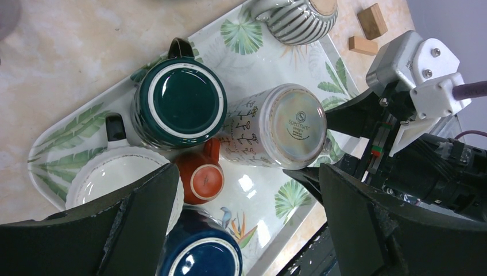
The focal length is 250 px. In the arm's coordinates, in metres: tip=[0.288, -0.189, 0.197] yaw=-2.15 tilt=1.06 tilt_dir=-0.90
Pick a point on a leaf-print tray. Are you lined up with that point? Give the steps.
Leaf-print tray: at (254, 63)
Where the gripper would land, going straight down: (188, 167)
Error right in the picture ≈ 0.106 m
Error up in the picture ≈ 0.151 m
Picture right, in the arm's axes = (cos(yaw), sin(yaw)) = (cos(-2.15), sin(-2.15)) = (-0.547, -0.837)
Picture up, in the arm's axes = (-sin(yaw), cos(yaw)) = (0.837, -0.547)
Move = error right · picture right + error up · picture up = 0.106 · (-0.547, -0.837) + 0.151 · (0.837, -0.547) = (0.068, -0.171) m
New position = tip + move = (0.288, -0.189) + (0.068, -0.171) = (0.356, -0.360) m
Distance to move = √(0.068² + (-0.171)²) = 0.184 m
Lined up (within 0.02 m)? 0.184 ≥ 0.02, so no
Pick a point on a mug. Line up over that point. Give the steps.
Mug: at (180, 99)
Where the gripper would land, going straight down: (188, 167)
Error right in the picture ≈ -0.020 m
Error up in the picture ≈ 0.062 m
Picture right, in the arm's axes = (cos(yaw), sin(yaw)) = (cos(-2.15), sin(-2.15)) = (-0.547, -0.837)
Picture up, in the arm's axes = (-sin(yaw), cos(yaw)) = (0.837, -0.547)
Move = error right · picture right + error up · picture up = -0.020 · (-0.547, -0.837) + 0.062 · (0.837, -0.547) = (0.063, -0.017) m
New position = tip + move = (0.288, -0.189) + (0.063, -0.017) = (0.351, -0.206) m
Distance to move = √(0.063² + (-0.017)²) = 0.065 m
Lined up to begin with (within 0.02 m)? 0.065 ≥ 0.02, so no
